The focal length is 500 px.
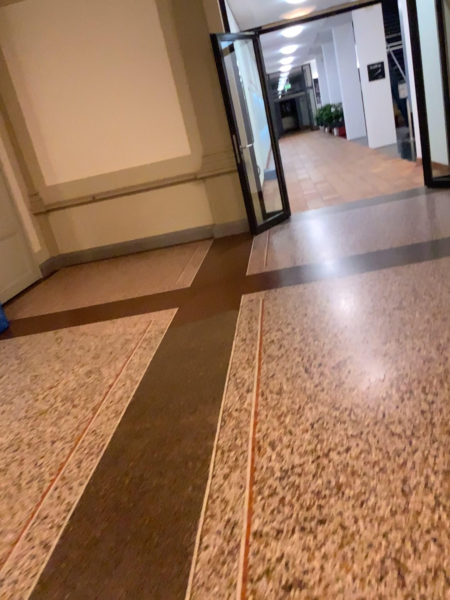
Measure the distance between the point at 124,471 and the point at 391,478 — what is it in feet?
3.72

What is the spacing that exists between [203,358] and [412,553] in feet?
5.99

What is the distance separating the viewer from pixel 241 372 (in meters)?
2.87

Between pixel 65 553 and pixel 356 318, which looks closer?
pixel 65 553

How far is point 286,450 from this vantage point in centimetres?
213

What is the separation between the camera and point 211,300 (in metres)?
4.27

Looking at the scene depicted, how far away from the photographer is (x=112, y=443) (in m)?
2.47

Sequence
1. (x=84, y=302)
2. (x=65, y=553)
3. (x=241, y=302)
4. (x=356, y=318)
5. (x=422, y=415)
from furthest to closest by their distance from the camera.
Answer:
(x=84, y=302)
(x=241, y=302)
(x=356, y=318)
(x=422, y=415)
(x=65, y=553)

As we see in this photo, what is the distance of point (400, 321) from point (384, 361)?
0.50m

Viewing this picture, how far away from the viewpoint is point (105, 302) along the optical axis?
4.85 metres

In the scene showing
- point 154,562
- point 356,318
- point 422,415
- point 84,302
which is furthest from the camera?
point 84,302

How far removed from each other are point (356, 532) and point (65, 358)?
265 cm

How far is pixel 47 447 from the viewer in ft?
8.48

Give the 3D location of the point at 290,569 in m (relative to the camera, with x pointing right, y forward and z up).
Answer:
(0.21, 1.56, -0.86)

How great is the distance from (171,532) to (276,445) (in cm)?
59

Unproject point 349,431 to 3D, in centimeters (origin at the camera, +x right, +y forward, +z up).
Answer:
(54, 216, -59)

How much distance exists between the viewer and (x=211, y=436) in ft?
7.73

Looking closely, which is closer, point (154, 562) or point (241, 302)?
point (154, 562)

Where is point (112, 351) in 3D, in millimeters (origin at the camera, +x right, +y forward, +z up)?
(-813, 3656, -424)

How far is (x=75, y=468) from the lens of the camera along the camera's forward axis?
2.34 meters

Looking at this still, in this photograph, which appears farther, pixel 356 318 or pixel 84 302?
pixel 84 302

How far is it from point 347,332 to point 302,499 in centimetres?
143

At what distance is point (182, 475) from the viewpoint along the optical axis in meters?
2.12
